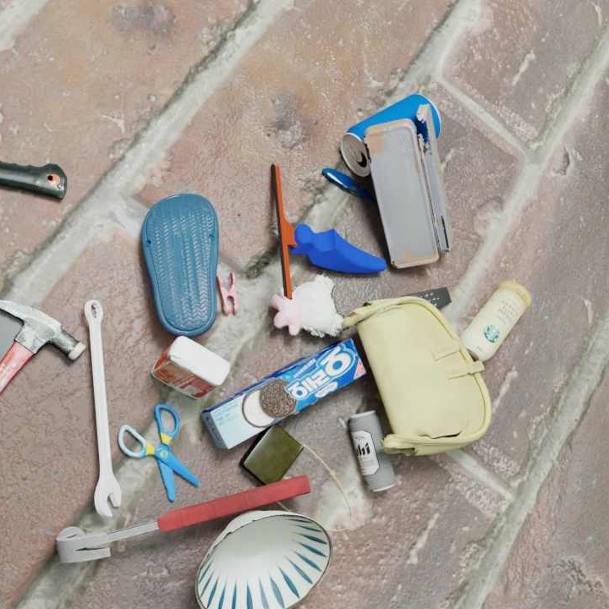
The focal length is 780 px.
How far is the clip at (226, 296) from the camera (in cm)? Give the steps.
Endpoints: (229, 272), (235, 314)
True size ≈ 5.9 cm
Size in pixels = √((235 - 229)² + (314 - 272)²) = 42 px
Depth = focal length · true size / size in pixels = 780 · 5.9 / 42 = 109.6 cm
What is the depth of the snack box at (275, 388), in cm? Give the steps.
Endpoints: (209, 434), (358, 353)
True size ≈ 22.9 cm
Size in pixels = √((358 - 209)² + (434 - 353)²) = 170 px
Depth = focal length · true size / size in pixels = 780 · 22.9 / 170 = 105.1 cm
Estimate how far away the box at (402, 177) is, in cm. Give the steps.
Endpoints: (396, 120), (423, 264)
True size ≈ 21.5 cm
Size in pixels = √((423 - 396)² + (264 - 120)²) = 147 px
Depth = focal length · true size / size in pixels = 780 · 21.5 / 147 = 114.1 cm
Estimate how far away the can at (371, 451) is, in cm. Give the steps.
Endpoints: (360, 413), (383, 491)
True size ≈ 11.3 cm
Size in pixels = √((383 - 360)² + (491 - 413)²) = 81 px
Depth = focal length · true size / size in pixels = 780 · 11.3 / 81 = 108.8 cm
